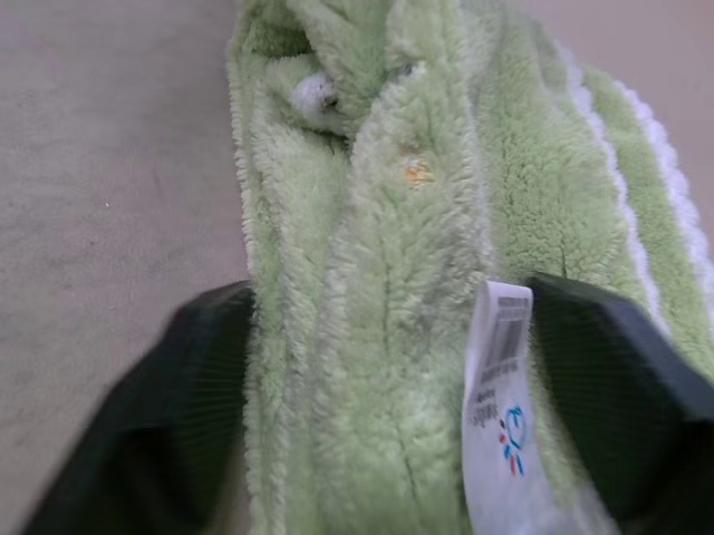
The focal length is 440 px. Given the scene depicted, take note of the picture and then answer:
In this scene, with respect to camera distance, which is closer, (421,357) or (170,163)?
(421,357)

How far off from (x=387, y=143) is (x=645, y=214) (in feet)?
0.26

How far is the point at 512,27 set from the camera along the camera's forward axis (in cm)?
12.3

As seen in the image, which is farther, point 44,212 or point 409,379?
point 44,212

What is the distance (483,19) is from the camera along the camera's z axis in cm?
10.8

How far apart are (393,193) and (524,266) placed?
1.60 inches

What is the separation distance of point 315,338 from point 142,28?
0.332ft

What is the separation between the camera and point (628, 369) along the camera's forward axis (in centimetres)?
6.8

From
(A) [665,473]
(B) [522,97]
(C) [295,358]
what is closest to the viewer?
(A) [665,473]

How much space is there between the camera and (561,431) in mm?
85

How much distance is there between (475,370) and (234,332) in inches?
1.71

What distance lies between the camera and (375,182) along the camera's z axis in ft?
0.24

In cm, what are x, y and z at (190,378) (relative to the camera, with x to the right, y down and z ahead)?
(-2.5, 1.7, 6.7)

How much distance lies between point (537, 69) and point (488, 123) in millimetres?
31

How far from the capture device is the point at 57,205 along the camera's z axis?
9.5 cm

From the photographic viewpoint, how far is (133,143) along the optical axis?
10.6 centimetres

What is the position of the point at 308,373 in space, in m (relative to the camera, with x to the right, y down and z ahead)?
(-0.008, 0.020, 0.082)

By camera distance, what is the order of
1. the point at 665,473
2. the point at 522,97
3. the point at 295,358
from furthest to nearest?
the point at 522,97, the point at 295,358, the point at 665,473

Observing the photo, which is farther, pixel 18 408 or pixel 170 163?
pixel 170 163

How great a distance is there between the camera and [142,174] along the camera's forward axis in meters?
0.10

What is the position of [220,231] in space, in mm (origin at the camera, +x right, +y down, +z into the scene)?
(-31, -8, 103)

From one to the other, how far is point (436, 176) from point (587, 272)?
0.149 feet

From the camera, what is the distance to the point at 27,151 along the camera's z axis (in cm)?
9.7
